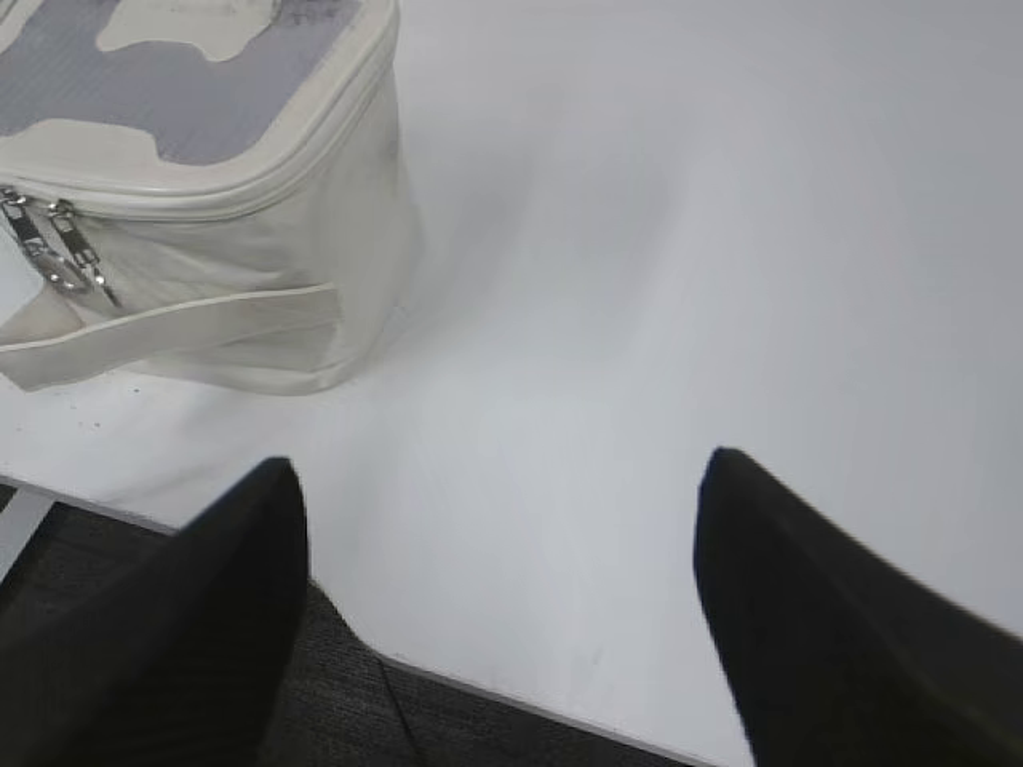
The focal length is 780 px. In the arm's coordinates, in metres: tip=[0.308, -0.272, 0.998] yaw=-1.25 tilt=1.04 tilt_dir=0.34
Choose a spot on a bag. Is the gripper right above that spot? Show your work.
Bag: pixel (208, 208)
Where the gripper would land: (516, 754)
Gap right in the picture ≈ -0.105 m
Gap up in the picture ≈ 0.157 m
Picture right, in the arm's axes = (cos(yaw), sin(yaw)) = (cos(-1.25), sin(-1.25)) = (0.315, -0.949)
Picture up, in the arm's axes = (-sin(yaw), cos(yaw)) = (0.949, 0.315)
Move = gap right × picture right + gap up × picture up = -0.105 × (0.315, -0.949) + 0.157 × (0.949, 0.315) = (0.116, 0.149) m
New position = tip + move = (0.308, -0.272) + (0.116, 0.149) = (0.424, -0.123) m
Distance to move = √(0.116² + 0.149²) = 0.189 m
Lined up (within 0.02 m)? 0.189 ≥ 0.02, so no
